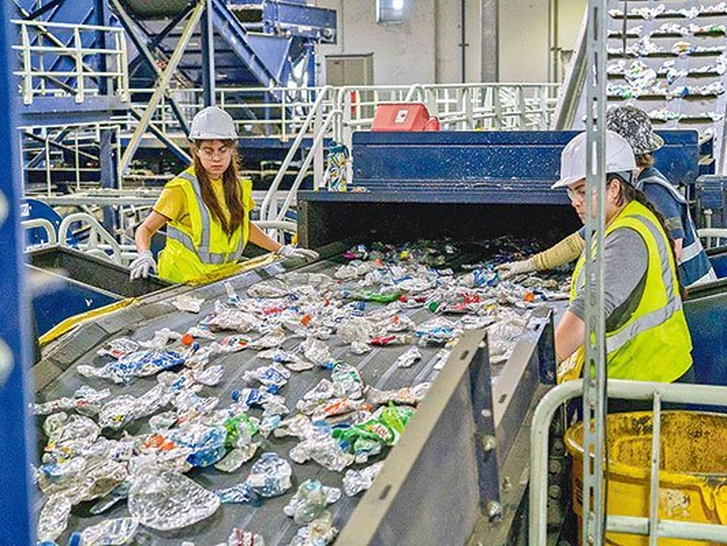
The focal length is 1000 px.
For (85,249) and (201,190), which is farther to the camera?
(85,249)

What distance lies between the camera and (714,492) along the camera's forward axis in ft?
8.33

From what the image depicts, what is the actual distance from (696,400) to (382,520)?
1136 mm

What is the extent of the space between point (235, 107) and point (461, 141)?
9.48 metres

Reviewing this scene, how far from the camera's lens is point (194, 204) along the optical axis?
4.75 metres

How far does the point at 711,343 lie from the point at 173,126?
1402cm

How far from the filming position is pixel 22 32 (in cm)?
898

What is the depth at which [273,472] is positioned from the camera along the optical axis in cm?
256

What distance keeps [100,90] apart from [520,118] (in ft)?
18.6

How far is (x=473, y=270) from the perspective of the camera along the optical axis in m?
5.16

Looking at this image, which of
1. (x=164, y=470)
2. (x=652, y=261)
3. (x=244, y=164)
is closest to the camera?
(x=164, y=470)

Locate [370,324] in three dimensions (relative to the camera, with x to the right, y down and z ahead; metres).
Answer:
(0.03, 0.20, 3.93)

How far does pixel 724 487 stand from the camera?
8.33 feet

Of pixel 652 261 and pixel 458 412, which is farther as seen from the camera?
pixel 652 261

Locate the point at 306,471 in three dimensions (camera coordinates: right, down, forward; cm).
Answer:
(-15, 52, 262)

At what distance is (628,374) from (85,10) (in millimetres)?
10075

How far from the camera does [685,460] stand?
3.15m

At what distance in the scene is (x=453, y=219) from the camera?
20.0 ft

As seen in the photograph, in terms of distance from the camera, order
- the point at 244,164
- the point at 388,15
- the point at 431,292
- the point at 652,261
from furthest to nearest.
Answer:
the point at 388,15 > the point at 244,164 > the point at 431,292 > the point at 652,261

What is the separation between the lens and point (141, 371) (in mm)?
3397

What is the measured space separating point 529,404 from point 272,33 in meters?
13.8

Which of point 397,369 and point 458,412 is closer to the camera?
point 458,412

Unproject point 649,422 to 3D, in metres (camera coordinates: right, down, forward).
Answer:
(0.90, 0.47, 3.11)
